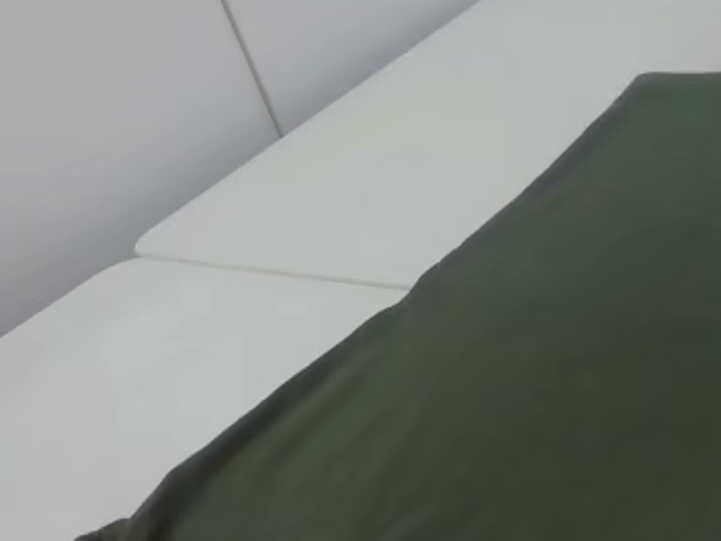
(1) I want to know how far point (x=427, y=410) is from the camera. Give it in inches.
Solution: 20.1
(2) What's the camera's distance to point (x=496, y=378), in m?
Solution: 0.512
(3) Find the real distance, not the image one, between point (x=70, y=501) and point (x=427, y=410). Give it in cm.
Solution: 17.9
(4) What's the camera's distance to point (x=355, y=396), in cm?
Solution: 54.4
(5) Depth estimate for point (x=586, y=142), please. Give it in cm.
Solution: 69.8
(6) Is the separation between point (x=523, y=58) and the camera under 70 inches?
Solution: Yes.
